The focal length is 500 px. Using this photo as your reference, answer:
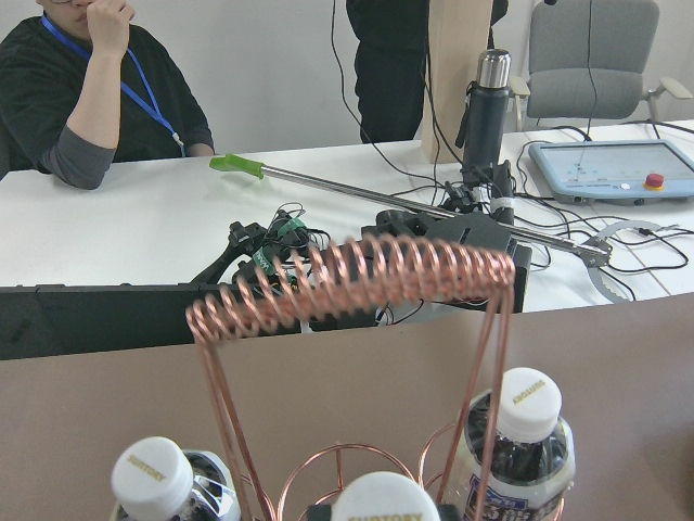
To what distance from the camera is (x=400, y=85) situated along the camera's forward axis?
1293 millimetres

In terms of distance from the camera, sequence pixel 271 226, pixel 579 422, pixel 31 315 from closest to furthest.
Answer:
pixel 579 422
pixel 31 315
pixel 271 226

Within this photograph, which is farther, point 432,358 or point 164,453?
point 432,358

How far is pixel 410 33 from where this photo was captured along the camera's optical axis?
1.200 m

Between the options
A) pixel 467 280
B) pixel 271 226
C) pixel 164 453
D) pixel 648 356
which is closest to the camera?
pixel 467 280

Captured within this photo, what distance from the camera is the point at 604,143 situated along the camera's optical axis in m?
1.070

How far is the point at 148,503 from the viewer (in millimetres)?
201

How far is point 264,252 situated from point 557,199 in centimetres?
58.1

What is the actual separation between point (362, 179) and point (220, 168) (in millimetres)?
295

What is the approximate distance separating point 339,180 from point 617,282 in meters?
0.543

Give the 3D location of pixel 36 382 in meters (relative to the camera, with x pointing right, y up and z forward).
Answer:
(-0.317, -0.122, 0.513)

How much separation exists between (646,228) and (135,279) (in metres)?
0.827

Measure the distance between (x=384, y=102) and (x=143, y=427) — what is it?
3.553ft

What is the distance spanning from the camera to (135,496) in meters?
0.201

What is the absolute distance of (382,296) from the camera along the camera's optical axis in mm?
138

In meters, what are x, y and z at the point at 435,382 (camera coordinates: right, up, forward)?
(0.087, -0.118, 0.501)

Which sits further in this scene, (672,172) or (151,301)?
(672,172)

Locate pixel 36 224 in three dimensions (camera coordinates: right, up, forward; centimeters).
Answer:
(-58.4, 7.4, 94.5)

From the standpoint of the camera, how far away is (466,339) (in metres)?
0.545

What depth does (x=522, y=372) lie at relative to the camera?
0.238m

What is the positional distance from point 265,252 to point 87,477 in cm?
34.2

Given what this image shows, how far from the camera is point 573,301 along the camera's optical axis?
2.425 feet

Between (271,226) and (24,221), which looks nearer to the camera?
(271,226)
